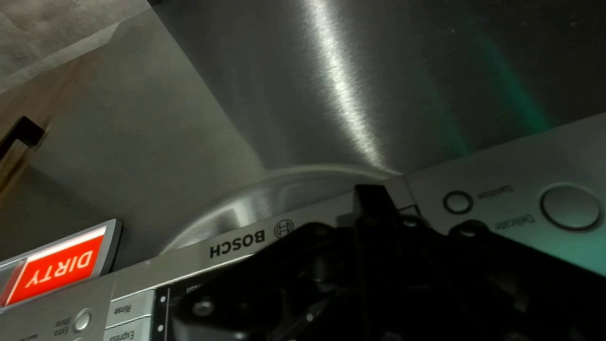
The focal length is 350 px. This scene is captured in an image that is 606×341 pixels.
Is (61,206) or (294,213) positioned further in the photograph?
(61,206)

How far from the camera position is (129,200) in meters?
0.288

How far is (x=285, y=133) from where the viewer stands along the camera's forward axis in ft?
0.896

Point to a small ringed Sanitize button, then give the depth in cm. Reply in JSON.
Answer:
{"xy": [458, 202], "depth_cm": 16.5}

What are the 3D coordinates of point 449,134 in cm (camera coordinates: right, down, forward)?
(8.8, -2.3, 21.5)

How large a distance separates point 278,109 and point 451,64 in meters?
0.141

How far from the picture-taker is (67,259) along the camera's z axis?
255mm

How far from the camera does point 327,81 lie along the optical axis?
0.987 ft

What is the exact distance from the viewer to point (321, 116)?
0.890 feet

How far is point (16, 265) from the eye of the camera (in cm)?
27.3

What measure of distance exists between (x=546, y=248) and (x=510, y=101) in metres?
0.107

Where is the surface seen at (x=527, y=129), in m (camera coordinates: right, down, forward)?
(0.126, -0.024, 0.197)

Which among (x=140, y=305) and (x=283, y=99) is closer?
(x=140, y=305)

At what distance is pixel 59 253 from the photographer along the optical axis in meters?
0.263

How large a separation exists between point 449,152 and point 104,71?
554mm

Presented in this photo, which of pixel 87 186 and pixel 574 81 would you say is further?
pixel 87 186

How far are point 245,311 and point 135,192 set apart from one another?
243 mm

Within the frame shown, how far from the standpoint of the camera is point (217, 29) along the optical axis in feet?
1.615

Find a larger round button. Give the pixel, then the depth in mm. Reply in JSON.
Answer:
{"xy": [570, 207], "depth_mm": 149}
